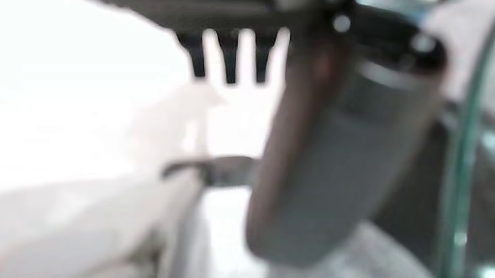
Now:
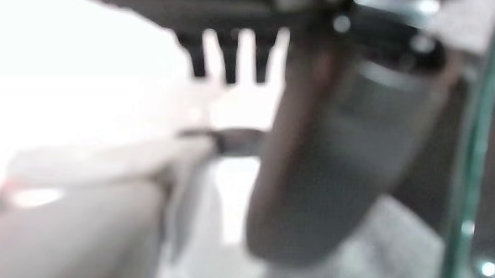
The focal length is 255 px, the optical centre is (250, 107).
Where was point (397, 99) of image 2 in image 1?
on the gripper
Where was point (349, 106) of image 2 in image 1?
on the gripper
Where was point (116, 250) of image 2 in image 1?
out of view
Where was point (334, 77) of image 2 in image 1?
on the gripper
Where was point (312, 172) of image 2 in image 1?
on the gripper
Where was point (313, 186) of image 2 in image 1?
on the gripper
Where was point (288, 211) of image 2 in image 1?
on the gripper
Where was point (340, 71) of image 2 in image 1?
on the gripper
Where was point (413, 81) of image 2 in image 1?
on the gripper
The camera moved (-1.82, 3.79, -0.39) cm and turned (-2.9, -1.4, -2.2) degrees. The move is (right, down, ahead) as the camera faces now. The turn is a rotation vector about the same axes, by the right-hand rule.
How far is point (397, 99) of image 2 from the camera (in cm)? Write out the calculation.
Same point in image 1: it moves with the camera, so can't triangulate
Estimated depth: about 4.2 cm
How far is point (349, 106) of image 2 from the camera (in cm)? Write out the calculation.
Same point in image 1: it moves with the camera, so can't triangulate
Estimated depth: about 4.5 cm
